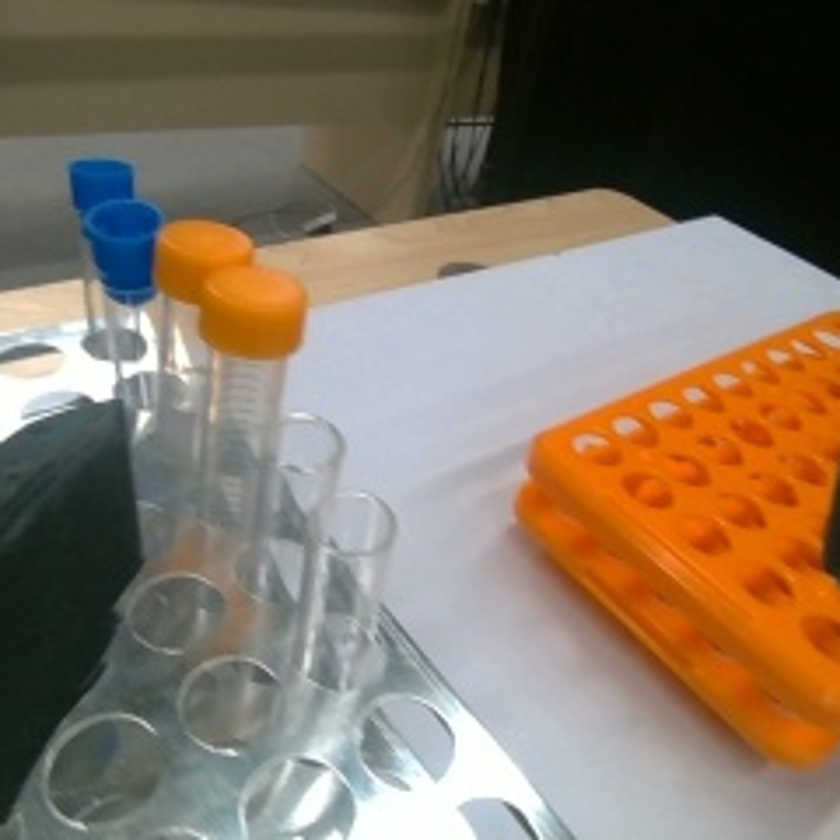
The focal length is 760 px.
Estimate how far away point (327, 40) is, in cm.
159.0
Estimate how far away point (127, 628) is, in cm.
14.7
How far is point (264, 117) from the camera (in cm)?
163.2
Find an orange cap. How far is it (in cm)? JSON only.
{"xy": [204, 246], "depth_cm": 16.1}
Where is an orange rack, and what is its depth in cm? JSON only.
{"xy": [673, 502], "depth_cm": 24.8}
